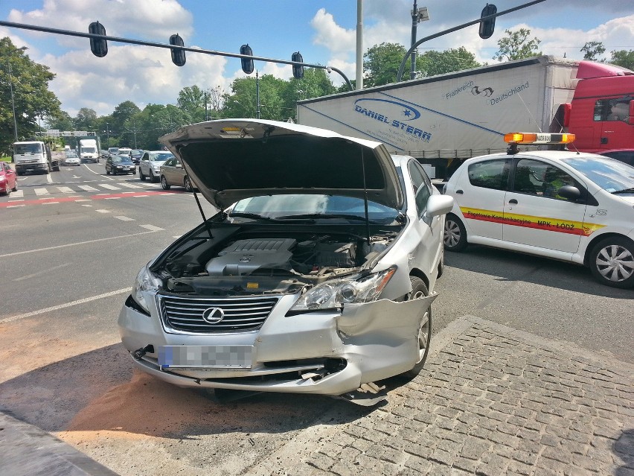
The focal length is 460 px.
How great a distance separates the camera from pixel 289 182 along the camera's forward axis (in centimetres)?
461

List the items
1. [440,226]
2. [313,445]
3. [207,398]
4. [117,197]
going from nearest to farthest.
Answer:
1. [313,445]
2. [207,398]
3. [440,226]
4. [117,197]

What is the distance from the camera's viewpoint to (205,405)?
3176 millimetres

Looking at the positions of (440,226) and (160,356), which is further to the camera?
(440,226)

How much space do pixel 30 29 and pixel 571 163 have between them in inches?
638

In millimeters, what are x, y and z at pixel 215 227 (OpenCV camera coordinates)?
(-977, -100, 4410)

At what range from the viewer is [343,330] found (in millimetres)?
2809

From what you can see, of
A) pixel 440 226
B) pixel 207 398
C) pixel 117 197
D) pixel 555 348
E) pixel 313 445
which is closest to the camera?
pixel 313 445

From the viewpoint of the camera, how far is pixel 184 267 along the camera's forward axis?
12.1 ft

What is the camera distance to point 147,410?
10.3 ft

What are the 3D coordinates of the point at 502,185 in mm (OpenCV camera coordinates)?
(2758, -774, 6812)

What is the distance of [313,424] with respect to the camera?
9.51ft

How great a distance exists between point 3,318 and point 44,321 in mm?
568

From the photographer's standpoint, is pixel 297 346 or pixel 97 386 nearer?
pixel 297 346

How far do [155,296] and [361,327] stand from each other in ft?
4.63

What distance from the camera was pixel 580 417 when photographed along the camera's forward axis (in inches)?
113

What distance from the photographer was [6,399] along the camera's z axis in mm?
3402

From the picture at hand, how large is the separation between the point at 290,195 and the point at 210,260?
49.9 inches

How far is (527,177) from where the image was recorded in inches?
257

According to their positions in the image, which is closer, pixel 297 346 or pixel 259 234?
pixel 297 346

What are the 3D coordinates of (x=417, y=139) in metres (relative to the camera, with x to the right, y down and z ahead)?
(3.47, -3.38, 15.78)

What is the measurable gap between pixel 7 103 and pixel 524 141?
6211 cm

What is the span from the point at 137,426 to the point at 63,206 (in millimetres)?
14815
